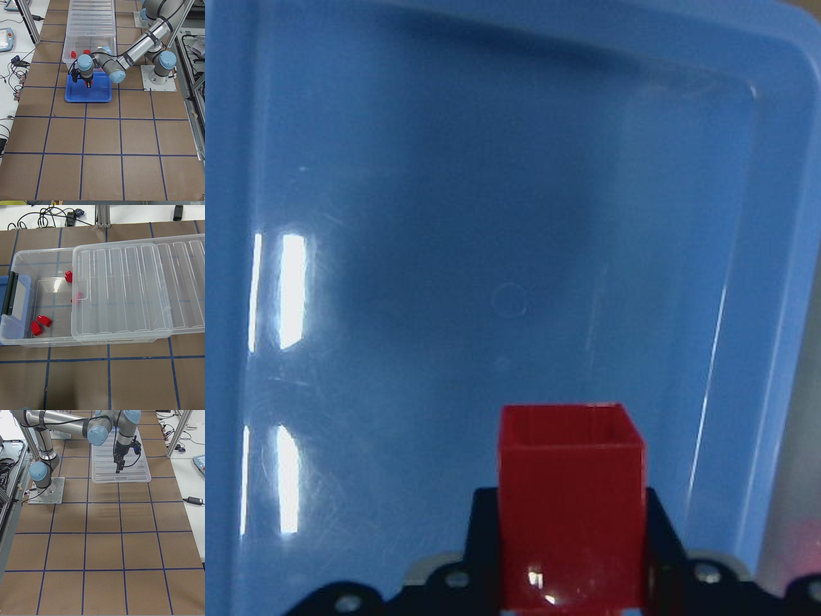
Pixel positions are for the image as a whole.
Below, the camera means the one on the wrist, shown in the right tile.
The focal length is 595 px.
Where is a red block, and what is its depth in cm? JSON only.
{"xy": [568, 493], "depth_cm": 12.9}
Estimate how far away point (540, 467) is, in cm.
12.9
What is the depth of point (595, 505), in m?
0.13
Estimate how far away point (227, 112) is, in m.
0.21
